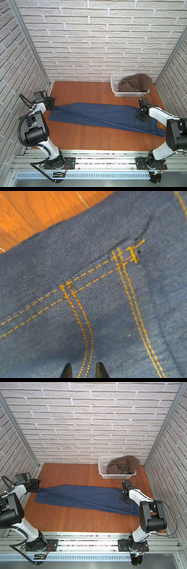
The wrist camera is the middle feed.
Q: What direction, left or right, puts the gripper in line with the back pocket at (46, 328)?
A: Left
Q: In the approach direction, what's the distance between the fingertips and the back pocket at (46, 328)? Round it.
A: Approximately 0.02 meters
